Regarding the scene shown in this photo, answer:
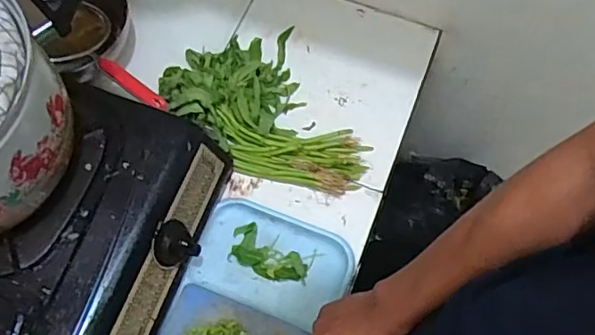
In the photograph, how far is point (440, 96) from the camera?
96.4cm

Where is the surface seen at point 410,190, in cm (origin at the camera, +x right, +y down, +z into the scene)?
(21.6, 4.4, 105.4)

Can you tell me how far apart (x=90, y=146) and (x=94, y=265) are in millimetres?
136

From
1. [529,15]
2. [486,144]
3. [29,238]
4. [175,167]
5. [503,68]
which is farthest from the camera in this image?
[486,144]

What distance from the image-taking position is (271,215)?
0.71 metres

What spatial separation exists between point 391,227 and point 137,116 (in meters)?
0.61

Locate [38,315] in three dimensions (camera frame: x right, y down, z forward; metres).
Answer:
(-0.262, 0.150, 0.557)

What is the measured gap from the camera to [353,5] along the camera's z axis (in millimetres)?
872

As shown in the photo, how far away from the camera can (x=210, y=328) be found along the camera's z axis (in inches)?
25.12

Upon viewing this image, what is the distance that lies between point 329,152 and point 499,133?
0.40 m

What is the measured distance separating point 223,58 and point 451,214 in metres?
0.54

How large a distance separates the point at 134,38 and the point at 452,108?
21.69 inches

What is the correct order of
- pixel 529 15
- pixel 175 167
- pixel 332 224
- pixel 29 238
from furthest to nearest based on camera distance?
1. pixel 529 15
2. pixel 332 224
3. pixel 175 167
4. pixel 29 238

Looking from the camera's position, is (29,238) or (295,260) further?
(295,260)

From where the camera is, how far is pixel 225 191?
74.0 centimetres

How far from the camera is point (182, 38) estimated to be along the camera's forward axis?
0.84 meters

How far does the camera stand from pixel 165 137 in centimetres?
63.4

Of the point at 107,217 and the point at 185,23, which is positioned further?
the point at 185,23

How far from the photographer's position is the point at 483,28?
2.746 ft

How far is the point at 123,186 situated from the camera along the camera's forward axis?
0.61m

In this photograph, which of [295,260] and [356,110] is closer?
[295,260]

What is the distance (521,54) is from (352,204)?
38.2cm

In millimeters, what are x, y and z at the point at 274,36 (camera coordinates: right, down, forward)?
(-35, -200, 841)
